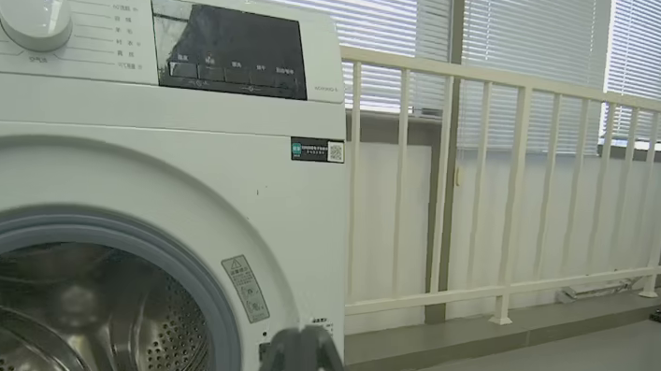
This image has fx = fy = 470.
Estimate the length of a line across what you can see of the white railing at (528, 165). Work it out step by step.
True size: about 71.2 cm
Opposite edges: (521, 293), (533, 77)
Size in the image = sqrt((533 - 521)^2 + (293 - 77)^2) = 216 px
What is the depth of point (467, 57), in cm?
139.9
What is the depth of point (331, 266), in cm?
51.8
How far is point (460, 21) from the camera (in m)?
1.35
